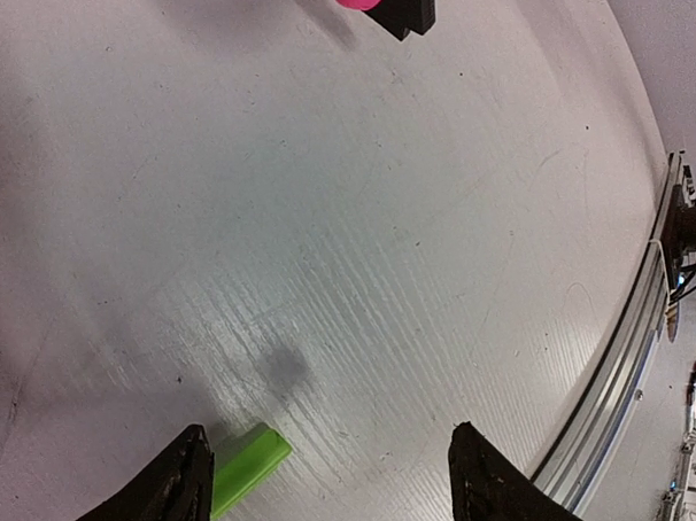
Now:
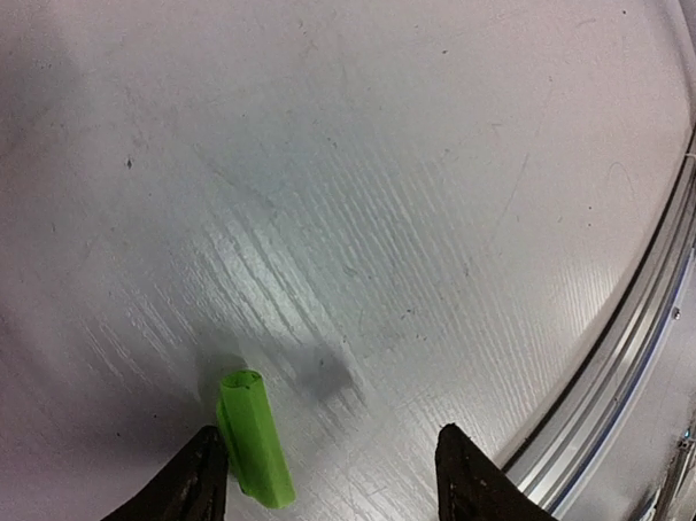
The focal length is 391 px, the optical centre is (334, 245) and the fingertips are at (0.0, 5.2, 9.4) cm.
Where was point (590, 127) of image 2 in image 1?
[549, 260]
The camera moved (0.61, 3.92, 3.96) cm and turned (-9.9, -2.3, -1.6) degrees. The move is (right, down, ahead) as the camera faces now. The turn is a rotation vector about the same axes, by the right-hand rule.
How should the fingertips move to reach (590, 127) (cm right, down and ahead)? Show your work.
In image 1: (549, 260)
Lens distortion: too large to triangulate
Depth by eye: about 17.4 cm
Right of the camera: about 13.8 cm
Down from the camera: about -6.4 cm
Offset = (right, down, depth) - fingertips = (13.8, -6.4, 17.4) - (0.0, 5.2, 9.4) = (13.8, -11.6, 8.0) cm
If I closed now, would that point be between the fingertips? no
